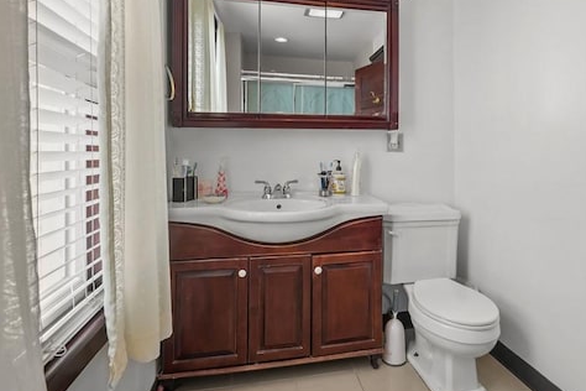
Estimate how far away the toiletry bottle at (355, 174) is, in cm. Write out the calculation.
Opposite edges: (358, 152), (354, 196)
Physical size ≈ 26.9 cm
Apparent size = √((358 - 354)² + (196 - 152)²) = 44 px
Focal length ≈ 350 px
Distance from the camera = focal length · physical size / apparent size = 350 · 26.9 / 44 = 214.0 cm
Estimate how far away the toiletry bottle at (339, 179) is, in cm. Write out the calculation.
Opposite edges: (339, 160), (339, 194)
Physical size ≈ 20.6 cm
Apparent size = 194 - 160 = 34 px
Distance from the camera = focal length · physical size / apparent size = 350 · 20.6 / 34 = 212.1 cm
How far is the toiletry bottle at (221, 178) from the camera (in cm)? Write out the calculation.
Opposite edges: (225, 159), (218, 195)
Physical size ≈ 20.9 cm
Apparent size = √((225 - 218)² + (195 - 159)²) = 37 px
Distance from the camera = focal length · physical size / apparent size = 350 · 20.9 / 37 = 197.7 cm
